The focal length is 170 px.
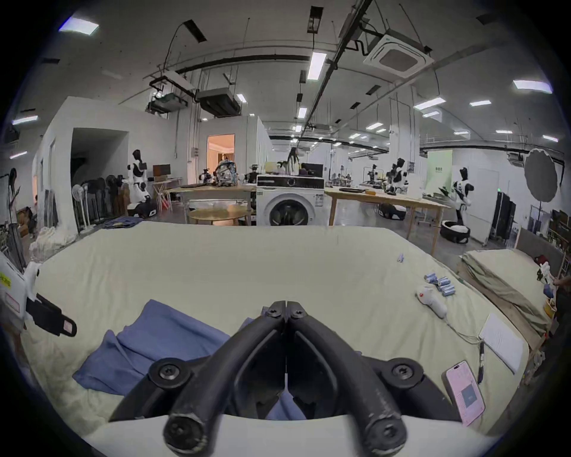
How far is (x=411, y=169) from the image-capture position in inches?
196.19

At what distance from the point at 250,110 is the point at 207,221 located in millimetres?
7894

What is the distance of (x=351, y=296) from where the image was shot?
0.419 metres

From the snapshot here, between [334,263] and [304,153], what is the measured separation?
313.14 inches

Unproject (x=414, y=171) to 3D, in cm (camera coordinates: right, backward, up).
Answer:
(491.8, -497.4, 217.3)

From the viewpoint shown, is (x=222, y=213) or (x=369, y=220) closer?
(x=222, y=213)

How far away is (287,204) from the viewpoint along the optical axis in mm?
1507

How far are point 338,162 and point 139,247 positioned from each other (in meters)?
8.073

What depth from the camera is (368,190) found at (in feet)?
4.834

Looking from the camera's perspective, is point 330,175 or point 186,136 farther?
point 330,175

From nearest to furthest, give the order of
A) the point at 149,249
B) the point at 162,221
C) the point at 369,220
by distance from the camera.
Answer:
1. the point at 149,249
2. the point at 162,221
3. the point at 369,220

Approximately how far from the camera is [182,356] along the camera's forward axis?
0.729 feet

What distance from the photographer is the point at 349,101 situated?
6.687 m

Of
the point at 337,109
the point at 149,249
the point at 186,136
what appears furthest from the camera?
the point at 337,109

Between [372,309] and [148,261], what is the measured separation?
76.2cm

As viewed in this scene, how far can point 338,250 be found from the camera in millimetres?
687

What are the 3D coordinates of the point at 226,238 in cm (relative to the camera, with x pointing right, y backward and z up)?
(-28.3, -78.6, -4.6)

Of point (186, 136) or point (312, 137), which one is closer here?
point (186, 136)

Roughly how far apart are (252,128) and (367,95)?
19.000 feet

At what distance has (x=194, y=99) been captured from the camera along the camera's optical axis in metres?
4.161

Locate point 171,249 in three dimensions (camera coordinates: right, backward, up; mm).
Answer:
(-488, -617, -88)

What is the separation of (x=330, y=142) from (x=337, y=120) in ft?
5.954

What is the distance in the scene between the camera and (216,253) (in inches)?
24.64
